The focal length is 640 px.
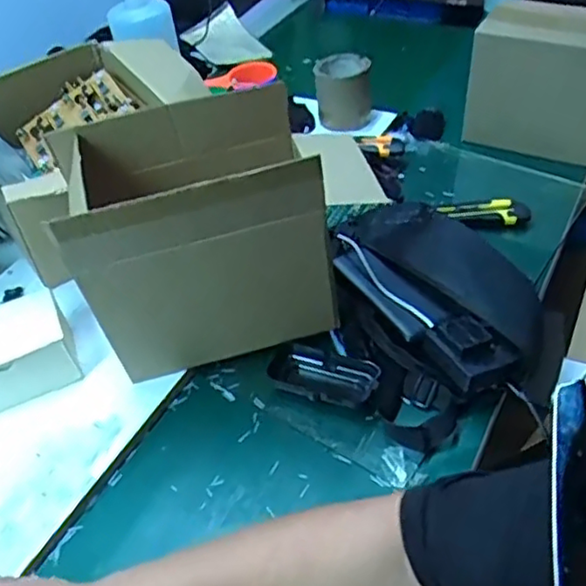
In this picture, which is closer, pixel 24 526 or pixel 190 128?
pixel 24 526

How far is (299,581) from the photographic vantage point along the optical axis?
1.422 feet

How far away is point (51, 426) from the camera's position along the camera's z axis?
0.607 m

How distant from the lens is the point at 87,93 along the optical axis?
2.577ft

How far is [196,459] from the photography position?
607mm

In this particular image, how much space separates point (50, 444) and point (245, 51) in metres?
0.953

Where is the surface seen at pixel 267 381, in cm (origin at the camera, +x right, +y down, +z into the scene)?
(-2.6, 9.0, 65.1)

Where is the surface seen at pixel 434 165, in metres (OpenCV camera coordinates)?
(0.199, -0.179, 0.904)

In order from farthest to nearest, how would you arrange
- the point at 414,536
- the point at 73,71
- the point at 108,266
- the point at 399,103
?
1. the point at 399,103
2. the point at 73,71
3. the point at 108,266
4. the point at 414,536

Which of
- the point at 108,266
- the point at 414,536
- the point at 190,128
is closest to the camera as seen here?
the point at 414,536

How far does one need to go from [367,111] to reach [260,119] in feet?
1.269

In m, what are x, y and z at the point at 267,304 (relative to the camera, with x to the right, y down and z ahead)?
(-0.025, 0.011, 0.630)

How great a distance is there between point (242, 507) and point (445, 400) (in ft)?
0.707

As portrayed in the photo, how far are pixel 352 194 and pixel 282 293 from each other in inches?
4.59

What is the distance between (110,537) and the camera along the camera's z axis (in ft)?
1.829

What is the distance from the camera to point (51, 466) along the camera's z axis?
57.6 centimetres

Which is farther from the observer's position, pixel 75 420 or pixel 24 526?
pixel 75 420

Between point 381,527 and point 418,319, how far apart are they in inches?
10.56

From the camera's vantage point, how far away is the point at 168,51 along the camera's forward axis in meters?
0.831

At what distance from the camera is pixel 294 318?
0.646 metres

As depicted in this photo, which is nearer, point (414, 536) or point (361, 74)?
point (414, 536)

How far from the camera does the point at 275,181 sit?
0.518m

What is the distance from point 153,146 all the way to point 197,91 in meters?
0.203
